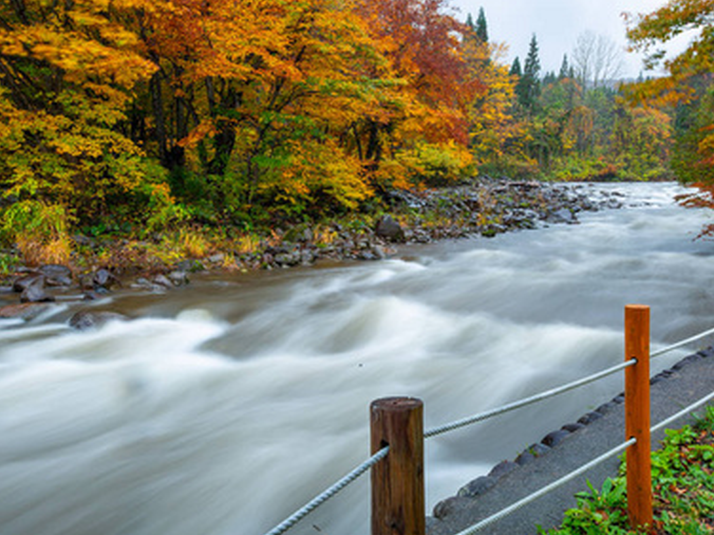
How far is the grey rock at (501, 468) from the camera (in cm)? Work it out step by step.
Endpoints: (489, 475), (514, 461)
Real span ≈ 19.3 cm
Apparent span = √((514 − 489)² + (475 − 461)²) = 29 px
Focal length ≈ 500 px
Depth = focal length × real span / apparent span = 500 × 19.3 / 29 = 332.8 cm
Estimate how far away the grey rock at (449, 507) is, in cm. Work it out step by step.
Endpoints: (433, 516), (467, 499)
Real span ≈ 22.7 cm
Apparent span = √((467 − 433)² + (516 − 499)²) = 38 px
Depth = focal length × real span / apparent span = 500 × 22.7 / 38 = 298.7 cm
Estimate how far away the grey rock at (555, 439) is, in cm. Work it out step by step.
Endpoints: (543, 444), (566, 431)
Real span ≈ 19.7 cm
Apparent span = √((566 − 543)² + (444 − 431)²) = 26 px
Depth = focal length × real span / apparent span = 500 × 19.7 / 26 = 378.8 cm
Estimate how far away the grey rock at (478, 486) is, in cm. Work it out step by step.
Endpoints: (458, 495), (492, 477)
Real span ≈ 24.2 cm
Apparent span = √((492 − 458)² + (495 − 477)²) = 38 px
Depth = focal length × real span / apparent span = 500 × 24.2 / 38 = 318.4 cm
